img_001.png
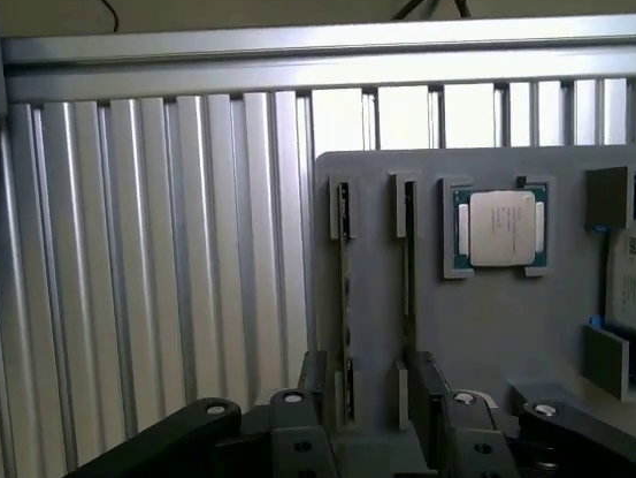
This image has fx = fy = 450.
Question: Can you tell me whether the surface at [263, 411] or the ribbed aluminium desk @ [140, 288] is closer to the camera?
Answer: the surface at [263, 411]

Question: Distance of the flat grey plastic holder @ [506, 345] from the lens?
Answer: approximately 27.2 cm

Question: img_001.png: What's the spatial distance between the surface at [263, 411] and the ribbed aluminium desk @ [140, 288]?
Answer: approximately 20.1 cm

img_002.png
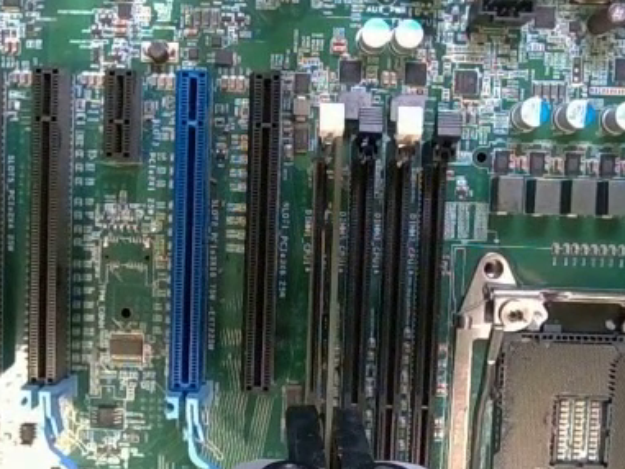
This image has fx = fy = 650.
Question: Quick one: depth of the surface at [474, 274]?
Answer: approximately 19.2 cm

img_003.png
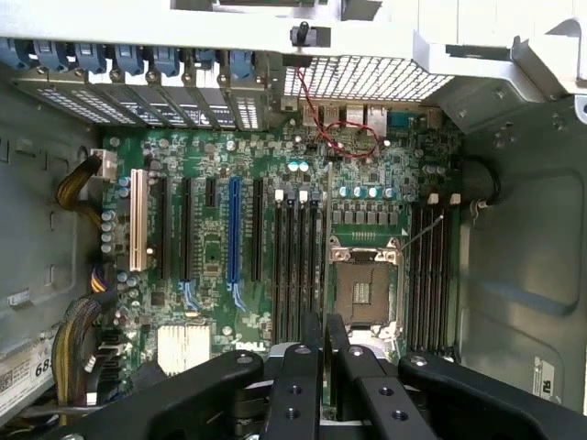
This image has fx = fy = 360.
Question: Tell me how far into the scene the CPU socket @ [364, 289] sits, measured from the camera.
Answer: approximately 33.1 cm

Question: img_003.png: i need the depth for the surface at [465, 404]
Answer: approximately 9.0 cm

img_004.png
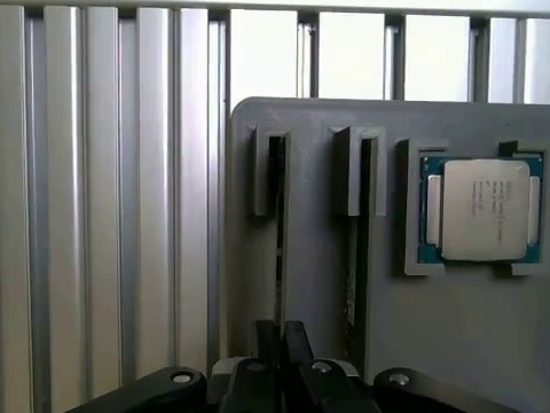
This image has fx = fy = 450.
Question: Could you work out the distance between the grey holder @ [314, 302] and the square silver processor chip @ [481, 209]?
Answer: approximately 8.0 cm

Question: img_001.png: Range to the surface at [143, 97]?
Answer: approximately 27.5 cm

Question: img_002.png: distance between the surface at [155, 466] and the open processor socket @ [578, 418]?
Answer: approximately 12.7 cm

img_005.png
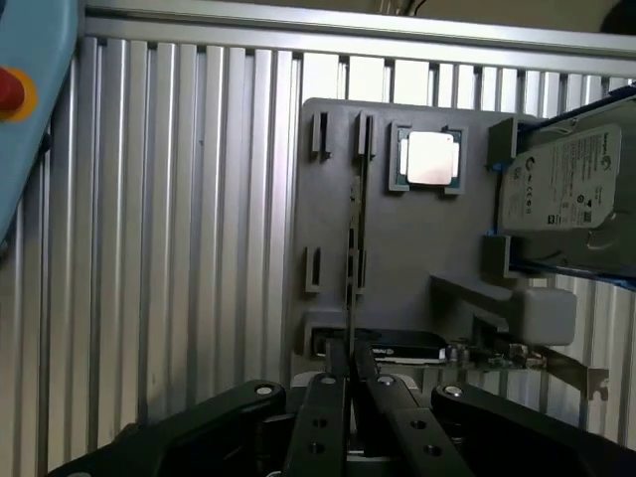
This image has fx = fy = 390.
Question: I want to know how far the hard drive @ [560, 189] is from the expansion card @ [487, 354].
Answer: approximately 12.4 cm

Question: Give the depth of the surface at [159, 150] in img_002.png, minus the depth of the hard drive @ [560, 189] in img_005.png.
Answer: -7.2 cm

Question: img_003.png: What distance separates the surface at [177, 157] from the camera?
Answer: approximately 31.9 cm

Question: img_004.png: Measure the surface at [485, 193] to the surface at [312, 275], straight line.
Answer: approximately 8.0 cm

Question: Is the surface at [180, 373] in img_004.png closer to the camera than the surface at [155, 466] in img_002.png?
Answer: yes

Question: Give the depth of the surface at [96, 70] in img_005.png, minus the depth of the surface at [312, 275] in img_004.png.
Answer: 11.7 cm

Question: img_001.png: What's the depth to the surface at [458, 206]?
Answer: approximately 25.6 cm

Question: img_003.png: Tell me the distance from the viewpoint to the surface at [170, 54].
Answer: approximately 19.3 cm

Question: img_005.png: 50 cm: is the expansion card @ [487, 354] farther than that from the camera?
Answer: no

